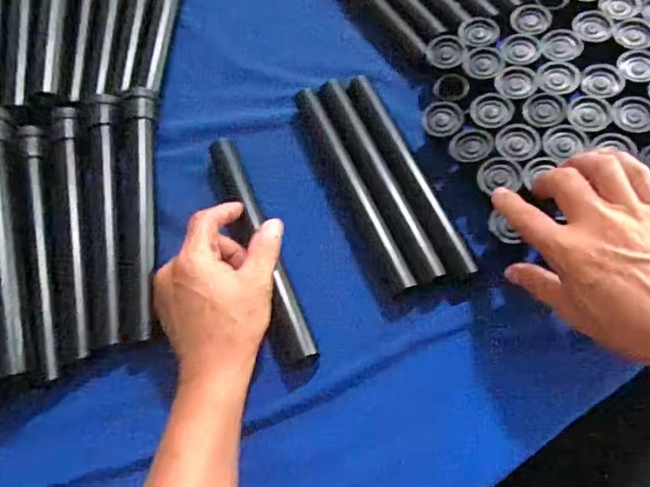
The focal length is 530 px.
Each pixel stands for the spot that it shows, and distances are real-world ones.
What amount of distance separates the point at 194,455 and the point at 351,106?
1.015ft

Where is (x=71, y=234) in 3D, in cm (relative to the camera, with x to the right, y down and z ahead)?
(-21.2, -0.8, 49.4)

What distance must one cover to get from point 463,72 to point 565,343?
0.249 metres

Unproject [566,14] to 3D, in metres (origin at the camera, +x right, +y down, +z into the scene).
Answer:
(0.219, -0.208, 0.449)

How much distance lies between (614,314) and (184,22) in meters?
0.508

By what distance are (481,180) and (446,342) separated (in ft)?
0.435

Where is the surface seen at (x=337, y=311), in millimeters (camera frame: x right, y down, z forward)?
(12, 54, 420)

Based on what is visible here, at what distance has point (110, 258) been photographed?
0.477 meters

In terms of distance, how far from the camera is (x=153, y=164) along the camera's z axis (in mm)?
510

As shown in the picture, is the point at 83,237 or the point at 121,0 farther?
the point at 121,0

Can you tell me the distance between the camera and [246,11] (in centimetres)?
57.6

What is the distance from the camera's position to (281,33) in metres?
0.555

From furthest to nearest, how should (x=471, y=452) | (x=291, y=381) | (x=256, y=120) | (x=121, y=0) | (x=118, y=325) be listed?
1. (x=121, y=0)
2. (x=256, y=120)
3. (x=118, y=325)
4. (x=291, y=381)
5. (x=471, y=452)

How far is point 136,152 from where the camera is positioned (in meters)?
0.515

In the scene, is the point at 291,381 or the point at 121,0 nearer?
the point at 291,381

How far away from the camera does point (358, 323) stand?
41.5 cm

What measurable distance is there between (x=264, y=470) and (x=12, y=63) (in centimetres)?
45.6

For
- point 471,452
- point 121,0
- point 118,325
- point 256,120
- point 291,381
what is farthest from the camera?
point 121,0

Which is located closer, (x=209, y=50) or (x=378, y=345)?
(x=378, y=345)

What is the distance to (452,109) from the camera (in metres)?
0.442

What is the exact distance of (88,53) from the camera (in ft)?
1.892

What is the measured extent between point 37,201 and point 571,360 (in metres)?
0.469

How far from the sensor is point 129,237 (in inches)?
18.95
